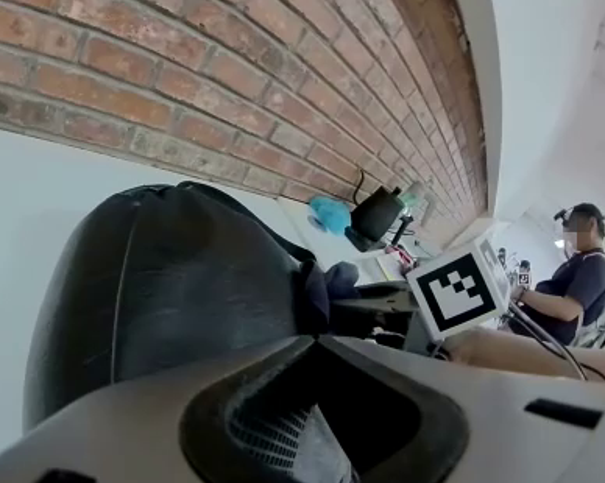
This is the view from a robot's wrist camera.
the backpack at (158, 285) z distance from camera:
120mm
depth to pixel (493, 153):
950mm
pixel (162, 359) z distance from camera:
97mm
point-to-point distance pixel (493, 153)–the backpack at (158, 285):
1423mm
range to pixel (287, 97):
422mm
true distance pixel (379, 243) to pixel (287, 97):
538mm
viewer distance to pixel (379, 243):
764mm
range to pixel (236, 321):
139mm
